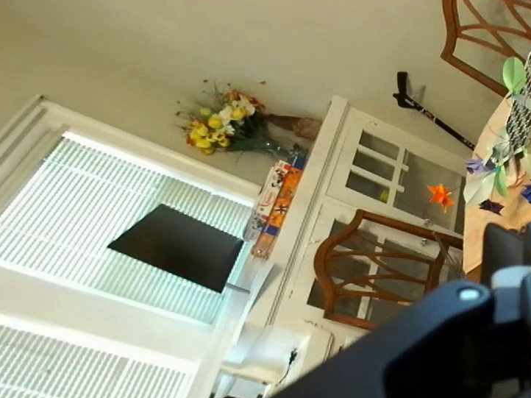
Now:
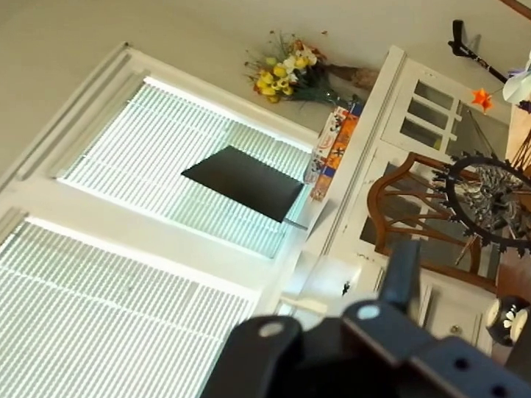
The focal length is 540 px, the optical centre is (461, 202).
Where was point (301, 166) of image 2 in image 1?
[240, 221]
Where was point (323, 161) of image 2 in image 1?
[264, 219]
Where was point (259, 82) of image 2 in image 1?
[192, 134]
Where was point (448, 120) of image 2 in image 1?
[394, 170]
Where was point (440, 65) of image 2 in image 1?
[385, 114]
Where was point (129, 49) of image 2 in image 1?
[44, 102]
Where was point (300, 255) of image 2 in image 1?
[243, 324]
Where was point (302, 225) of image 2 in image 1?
[243, 288]
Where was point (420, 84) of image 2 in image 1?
[365, 134]
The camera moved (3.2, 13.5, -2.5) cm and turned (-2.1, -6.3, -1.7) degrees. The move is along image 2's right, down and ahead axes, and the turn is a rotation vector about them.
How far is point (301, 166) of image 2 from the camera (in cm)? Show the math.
Same point in image 1: (240, 221)
Lens distortion: small
With the camera's turn undone = (240, 221) rotated by (2.1, 6.3, 1.7) degrees = (307, 195)
Shift in y = 195 - 166 = 29 px
Pixels from centre = 195 - 202 = -7 px
Depth = (focal length * move down - pixels from centre * move ahead) / shift = (540 * 13.5 - (-7) * (-2.5)) / 29 = (7290 - 17.5) / 29 = 7272.5 / 29 = 250.8 cm
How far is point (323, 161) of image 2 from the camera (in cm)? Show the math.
Same point in image 1: (264, 219)
Lens distortion: small
With the camera's turn undone = (264, 219) rotated by (2.1, 6.3, 1.7) degrees = (329, 194)
Shift in y = 194 - 161 = 33 px
Pixels from centre = 194 - 202 = -8 px
Depth = (focal length * move down - pixels from centre * move ahead) / shift = (540 * 13.5 - (-8) * (-2.5)) / 33 = (7290 - 20) / 33 = 7270 / 33 = 220.3 cm
